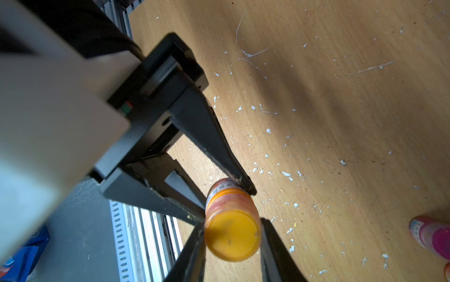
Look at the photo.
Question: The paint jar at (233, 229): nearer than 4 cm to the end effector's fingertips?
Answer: Yes

